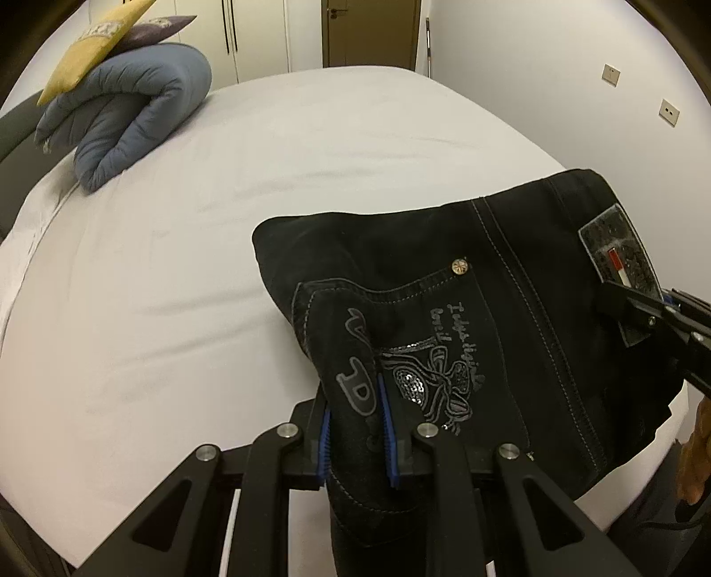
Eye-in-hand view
closer one? point [413, 191] / point [446, 323]
Point [446, 323].
Tell me the distance from the camera to point [458, 365]. [cm]
13.4 cm.
How much distance lies between point [413, 191] and point [326, 188], point to point in cm?
11.5 cm.
